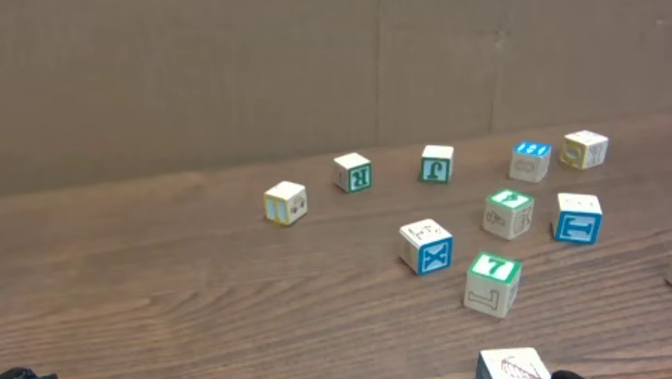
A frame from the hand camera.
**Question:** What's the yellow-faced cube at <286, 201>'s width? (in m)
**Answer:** 0.039

